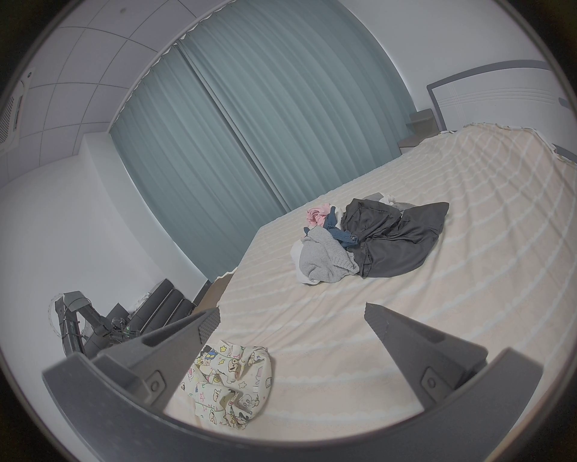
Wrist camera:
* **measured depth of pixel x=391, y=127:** 4 feet.
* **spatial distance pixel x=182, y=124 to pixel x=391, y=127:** 7 feet.
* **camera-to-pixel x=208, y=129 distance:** 4 feet.
